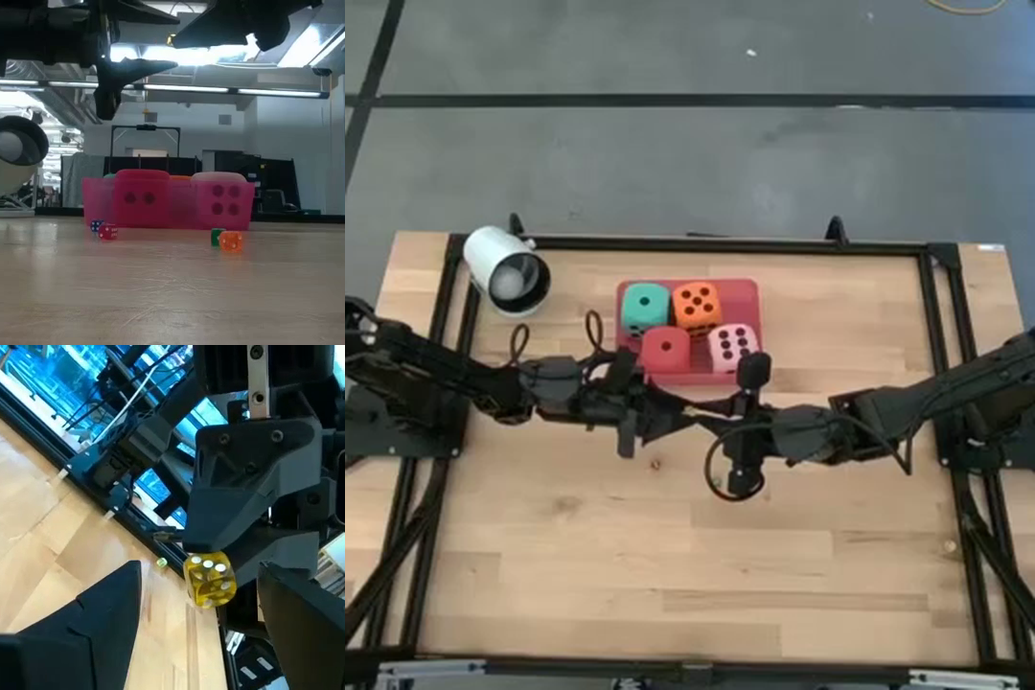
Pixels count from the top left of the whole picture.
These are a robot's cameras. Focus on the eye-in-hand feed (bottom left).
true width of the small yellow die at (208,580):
17 mm
